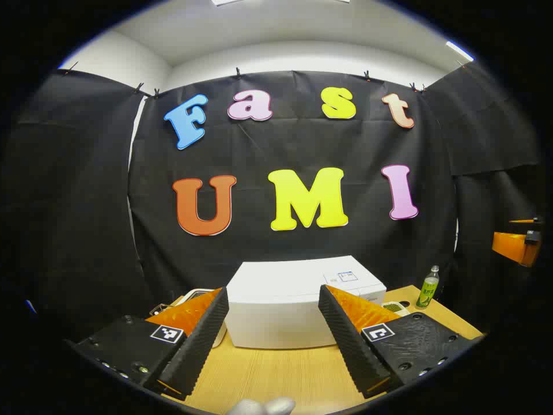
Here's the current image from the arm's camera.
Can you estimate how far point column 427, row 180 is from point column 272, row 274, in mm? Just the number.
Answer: 879
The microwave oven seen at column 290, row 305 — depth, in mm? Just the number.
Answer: 329
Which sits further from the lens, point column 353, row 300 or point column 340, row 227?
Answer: point column 340, row 227
